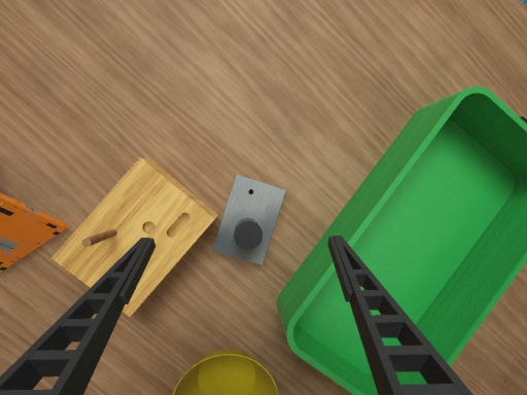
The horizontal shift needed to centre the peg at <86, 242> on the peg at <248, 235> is 10 centimetres.
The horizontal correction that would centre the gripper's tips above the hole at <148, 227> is 7 centimetres.
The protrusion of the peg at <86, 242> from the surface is 4 centimetres.
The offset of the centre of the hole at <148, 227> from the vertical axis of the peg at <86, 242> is 3 centimetres.
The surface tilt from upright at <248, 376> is 90 deg.
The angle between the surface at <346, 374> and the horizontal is 90 deg.
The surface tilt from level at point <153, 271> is 0 deg.
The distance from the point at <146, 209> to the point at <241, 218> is 8 centimetres.
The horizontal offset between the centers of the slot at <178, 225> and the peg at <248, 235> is 6 centimetres.
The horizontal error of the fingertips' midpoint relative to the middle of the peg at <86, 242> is 10 centimetres.
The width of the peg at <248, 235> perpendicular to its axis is 2 centimetres.
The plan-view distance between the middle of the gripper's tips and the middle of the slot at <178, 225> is 5 centimetres.
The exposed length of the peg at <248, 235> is 2 centimetres.
